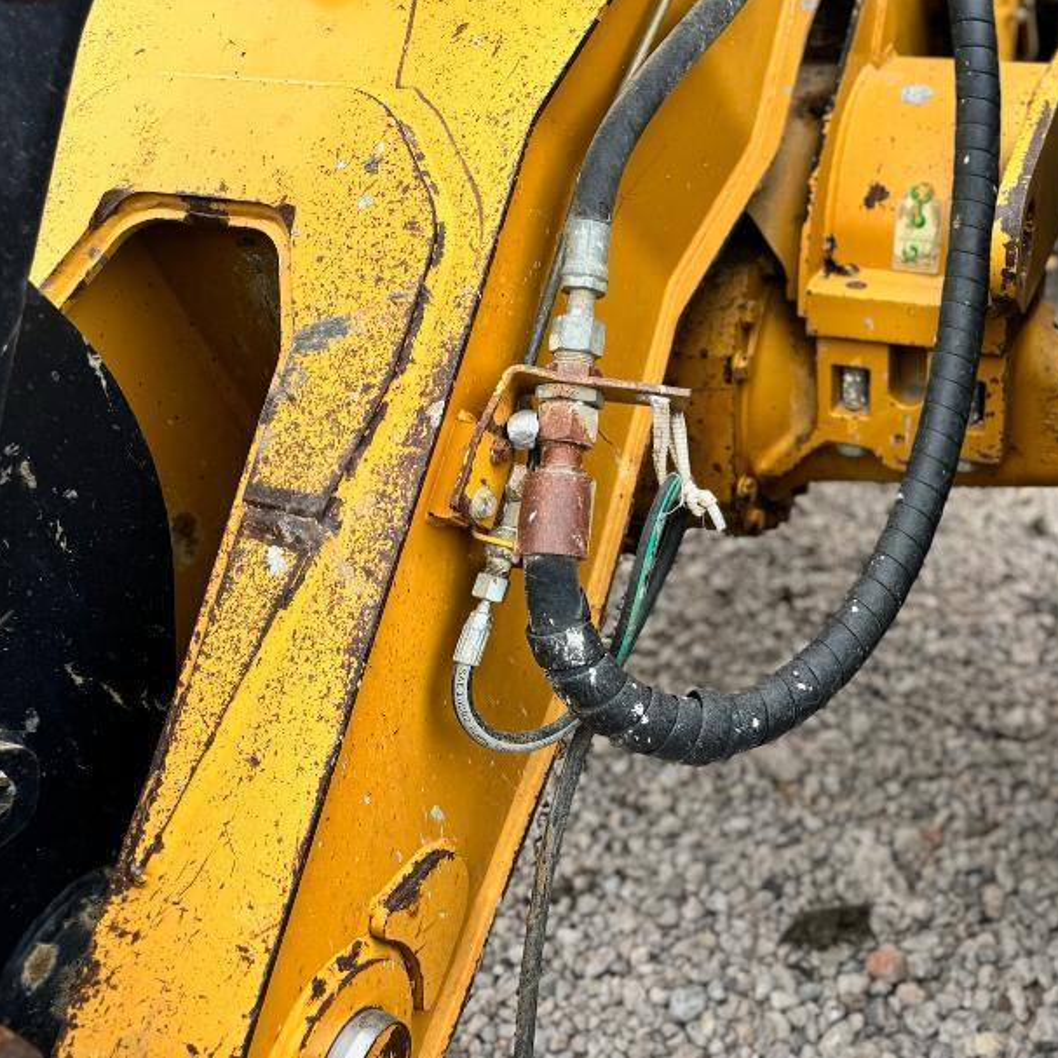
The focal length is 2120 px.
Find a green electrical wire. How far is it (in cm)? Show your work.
Pixel: (645, 563)
Edge pixels: (619, 659), (673, 473)
Size in pixels = √((673 − 619)² + (659 − 473)²) = 194 px
Real size ≈ 14.1 cm
Depth = focal length × real size ÷ size in pixels = 2120 × 14.1 ÷ 194 = 154.1 cm
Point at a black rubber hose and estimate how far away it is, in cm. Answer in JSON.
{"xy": [919, 483], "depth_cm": 156.6}
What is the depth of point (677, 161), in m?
1.58
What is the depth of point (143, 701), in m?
1.36
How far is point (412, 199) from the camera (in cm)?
138.0
